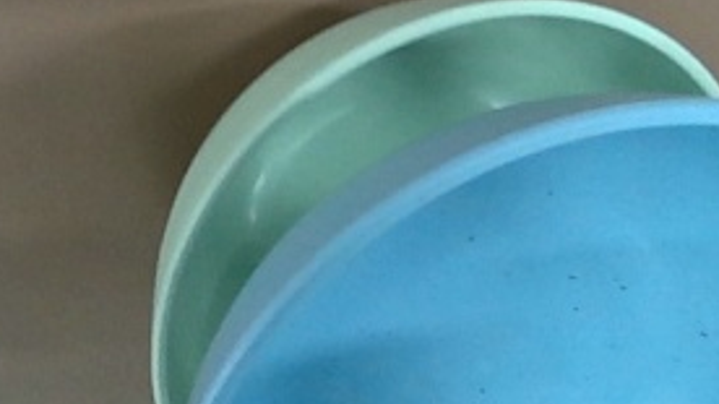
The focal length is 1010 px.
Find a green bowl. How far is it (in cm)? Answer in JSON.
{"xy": [415, 66], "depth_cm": 23.5}
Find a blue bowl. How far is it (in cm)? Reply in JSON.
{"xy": [668, 379], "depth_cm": 17.6}
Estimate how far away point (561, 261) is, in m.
0.166
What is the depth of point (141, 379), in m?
0.259
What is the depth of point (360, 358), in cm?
16.7
